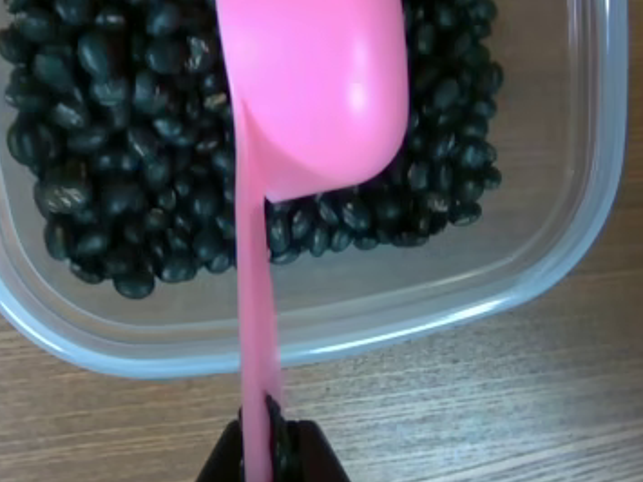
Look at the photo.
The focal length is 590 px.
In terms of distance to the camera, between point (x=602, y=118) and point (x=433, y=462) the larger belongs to point (x=433, y=462).
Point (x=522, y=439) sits 27.4 centimeters from the camera.
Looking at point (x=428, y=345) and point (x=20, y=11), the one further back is point (x=428, y=345).
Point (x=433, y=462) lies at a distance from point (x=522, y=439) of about 4.5 centimeters.
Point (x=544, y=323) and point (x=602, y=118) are 12.7 centimeters apart.
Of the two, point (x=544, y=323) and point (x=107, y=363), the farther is point (x=544, y=323).
